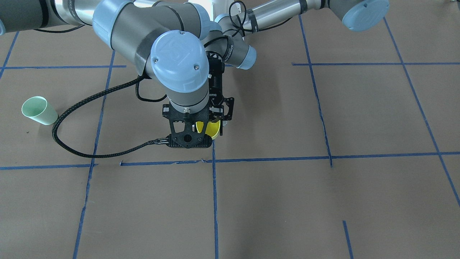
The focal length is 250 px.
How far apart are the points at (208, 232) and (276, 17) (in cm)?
71.6
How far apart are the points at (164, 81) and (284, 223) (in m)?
0.603
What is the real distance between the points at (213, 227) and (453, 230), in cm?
75.3
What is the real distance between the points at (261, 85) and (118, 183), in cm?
61.7
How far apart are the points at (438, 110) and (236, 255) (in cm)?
93.6
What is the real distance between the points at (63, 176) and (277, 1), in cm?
88.6
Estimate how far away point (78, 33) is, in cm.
103.1
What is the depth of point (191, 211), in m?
0.768
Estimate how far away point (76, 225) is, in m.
0.734
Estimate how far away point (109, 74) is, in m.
0.958
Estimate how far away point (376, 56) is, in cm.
105.9
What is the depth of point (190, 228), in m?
0.748
